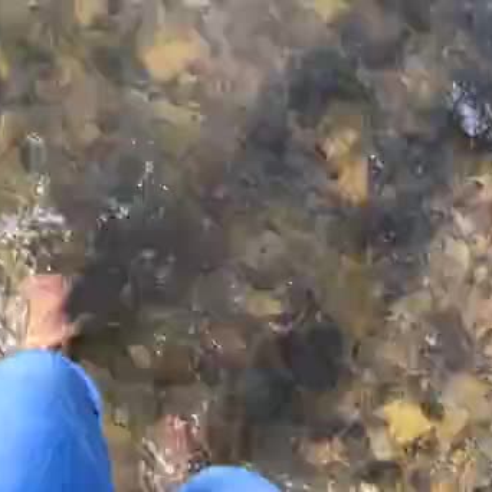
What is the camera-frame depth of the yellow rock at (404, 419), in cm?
90.7
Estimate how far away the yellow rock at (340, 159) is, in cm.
91.2
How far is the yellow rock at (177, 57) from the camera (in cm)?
93.8
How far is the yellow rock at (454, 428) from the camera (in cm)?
90.0
